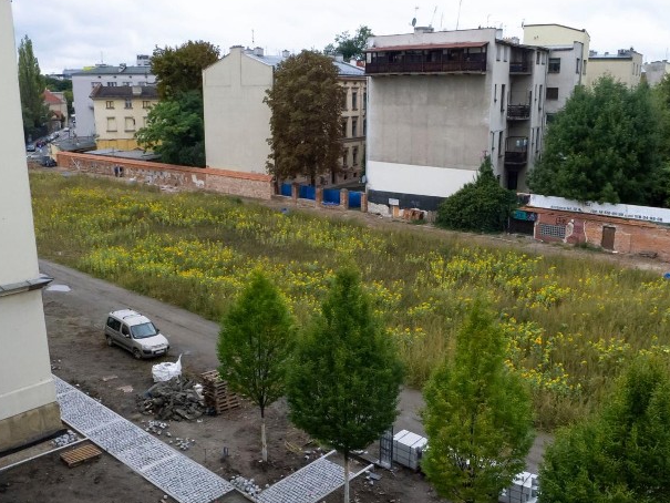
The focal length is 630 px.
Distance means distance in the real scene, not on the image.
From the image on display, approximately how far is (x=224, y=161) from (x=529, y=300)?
33.5 meters

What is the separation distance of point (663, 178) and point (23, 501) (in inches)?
1404

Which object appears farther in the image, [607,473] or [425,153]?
[425,153]

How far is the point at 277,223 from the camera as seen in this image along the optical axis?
37999 millimetres

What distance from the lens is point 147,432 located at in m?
15.3

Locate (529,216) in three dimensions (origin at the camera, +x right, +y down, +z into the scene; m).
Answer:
(11.13, -2.00, 36.22)

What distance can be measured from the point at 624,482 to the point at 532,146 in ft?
128

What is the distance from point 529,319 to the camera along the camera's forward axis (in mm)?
22561

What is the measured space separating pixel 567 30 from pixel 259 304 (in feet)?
157

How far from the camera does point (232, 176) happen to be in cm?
4882

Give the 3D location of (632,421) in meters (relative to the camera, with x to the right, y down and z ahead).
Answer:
(3.88, 2.22, 8.25)

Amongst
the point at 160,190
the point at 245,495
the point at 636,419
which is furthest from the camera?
the point at 160,190

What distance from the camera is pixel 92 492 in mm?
12947

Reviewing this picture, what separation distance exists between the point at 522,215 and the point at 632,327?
1587 centimetres

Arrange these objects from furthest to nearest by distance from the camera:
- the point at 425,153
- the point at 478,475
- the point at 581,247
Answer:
the point at 425,153 > the point at 581,247 > the point at 478,475

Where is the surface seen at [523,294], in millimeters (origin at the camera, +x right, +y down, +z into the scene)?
(7498, 1697, 25241)

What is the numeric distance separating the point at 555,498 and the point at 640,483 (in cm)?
123

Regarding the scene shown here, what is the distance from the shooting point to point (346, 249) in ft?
106

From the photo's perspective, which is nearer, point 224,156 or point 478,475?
point 478,475

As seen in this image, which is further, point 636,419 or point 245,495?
point 245,495

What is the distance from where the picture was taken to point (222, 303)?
23.8m

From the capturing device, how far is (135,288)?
2686cm

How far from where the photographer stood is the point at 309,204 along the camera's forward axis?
149ft
